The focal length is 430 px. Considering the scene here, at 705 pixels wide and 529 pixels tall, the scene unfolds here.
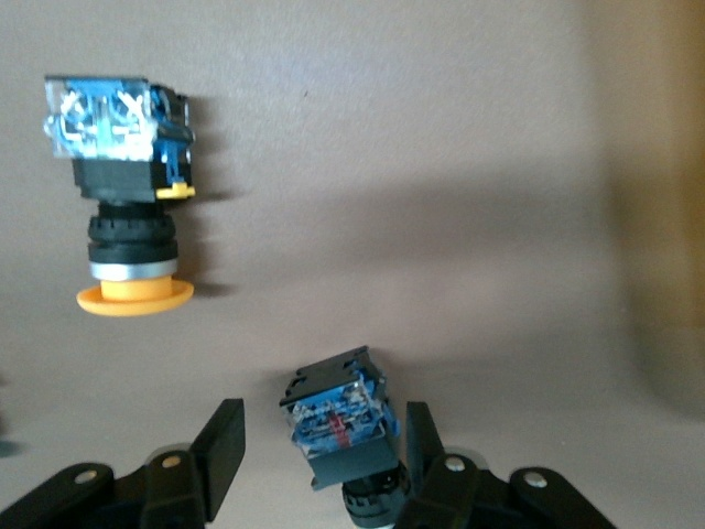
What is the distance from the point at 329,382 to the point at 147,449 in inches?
4.47

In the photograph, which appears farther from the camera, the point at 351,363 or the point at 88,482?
the point at 351,363

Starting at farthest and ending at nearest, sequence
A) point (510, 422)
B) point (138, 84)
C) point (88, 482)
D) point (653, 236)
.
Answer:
point (510, 422) > point (653, 236) > point (138, 84) > point (88, 482)

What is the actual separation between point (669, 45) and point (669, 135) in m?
0.028

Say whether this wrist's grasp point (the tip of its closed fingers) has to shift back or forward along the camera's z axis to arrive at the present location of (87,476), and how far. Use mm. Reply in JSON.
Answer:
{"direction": "back", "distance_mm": 59}

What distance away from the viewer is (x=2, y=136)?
0.168 m

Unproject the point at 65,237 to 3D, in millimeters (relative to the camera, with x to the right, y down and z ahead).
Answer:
(-121, -12, 177)

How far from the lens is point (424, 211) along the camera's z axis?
160mm

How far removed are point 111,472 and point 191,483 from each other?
24 millimetres

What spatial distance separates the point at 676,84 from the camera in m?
0.139

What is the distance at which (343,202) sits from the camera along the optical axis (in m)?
0.162

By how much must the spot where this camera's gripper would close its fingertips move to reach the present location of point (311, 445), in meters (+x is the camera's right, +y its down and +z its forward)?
(-0.005, 0.003, -0.016)

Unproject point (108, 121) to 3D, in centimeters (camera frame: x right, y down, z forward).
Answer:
(-7.8, -4.6, 13.4)

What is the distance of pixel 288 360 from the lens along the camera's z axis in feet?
0.595

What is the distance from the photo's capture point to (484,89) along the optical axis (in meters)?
0.147

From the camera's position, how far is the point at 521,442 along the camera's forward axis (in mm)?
181

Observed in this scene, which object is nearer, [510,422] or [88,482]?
[88,482]

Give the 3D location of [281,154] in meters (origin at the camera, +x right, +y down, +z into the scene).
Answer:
(-0.028, -0.042, 0.160)

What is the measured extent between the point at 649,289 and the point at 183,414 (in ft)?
0.658

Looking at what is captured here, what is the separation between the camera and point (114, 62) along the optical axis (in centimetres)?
15.7

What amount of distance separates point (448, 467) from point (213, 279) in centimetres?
11.5

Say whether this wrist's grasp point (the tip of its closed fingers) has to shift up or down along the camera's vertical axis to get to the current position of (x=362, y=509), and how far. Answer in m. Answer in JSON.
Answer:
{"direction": "down", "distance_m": 0.028}

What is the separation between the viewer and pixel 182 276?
17.6cm

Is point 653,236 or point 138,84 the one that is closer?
point 138,84

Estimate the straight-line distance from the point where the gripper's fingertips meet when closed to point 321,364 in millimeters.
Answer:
23

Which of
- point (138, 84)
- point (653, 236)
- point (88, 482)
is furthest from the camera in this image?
point (653, 236)

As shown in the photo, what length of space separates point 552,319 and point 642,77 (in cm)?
8.9
